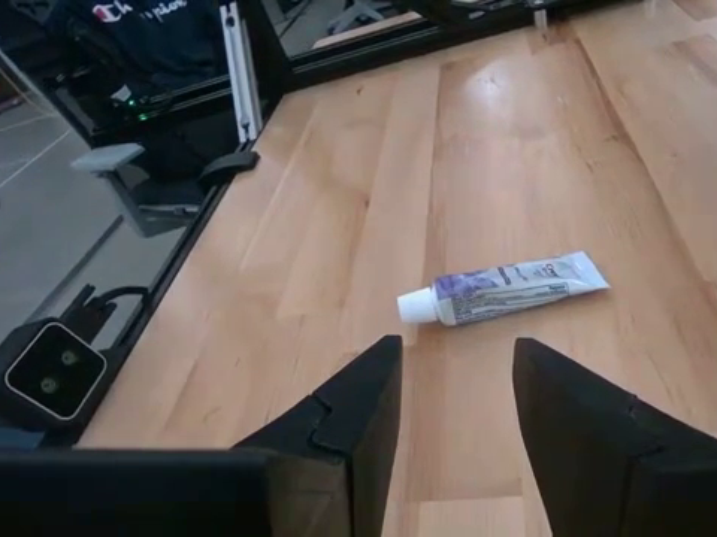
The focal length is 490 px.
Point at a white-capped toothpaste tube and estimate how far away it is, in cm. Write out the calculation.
Location: (471, 297)
Edges: (399, 310), (600, 273)
Apparent size = √((600 − 399)² + (310 − 273)²) = 204 px
True size ≈ 10.2 cm
Depth = focal length × true size / apparent size = 490 × 10.2 / 204 = 24.5 cm
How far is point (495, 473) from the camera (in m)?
0.187
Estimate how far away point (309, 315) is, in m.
0.284
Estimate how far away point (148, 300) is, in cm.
34.4
